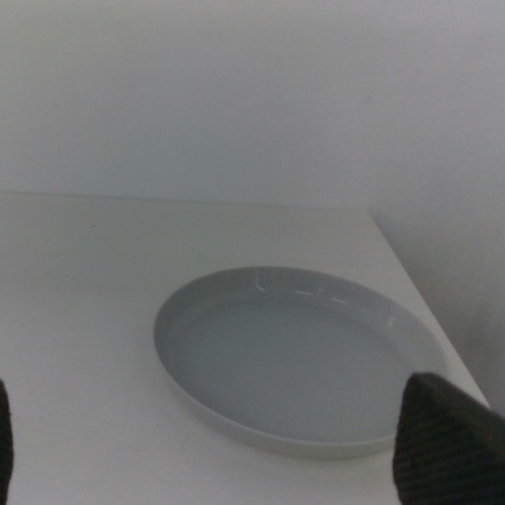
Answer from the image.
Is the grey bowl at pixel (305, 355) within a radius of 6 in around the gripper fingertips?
No.
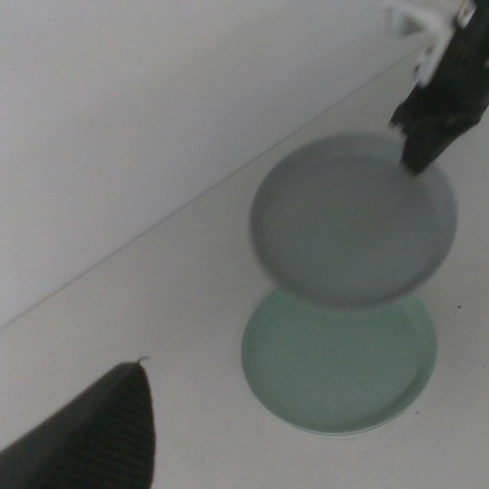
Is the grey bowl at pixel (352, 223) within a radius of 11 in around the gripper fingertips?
No.
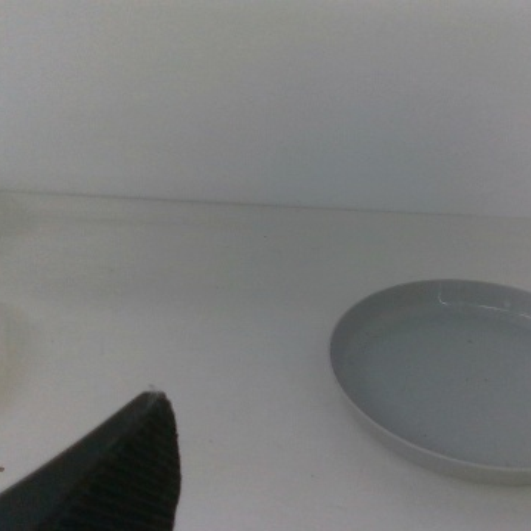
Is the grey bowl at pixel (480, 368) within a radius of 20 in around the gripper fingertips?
Yes.
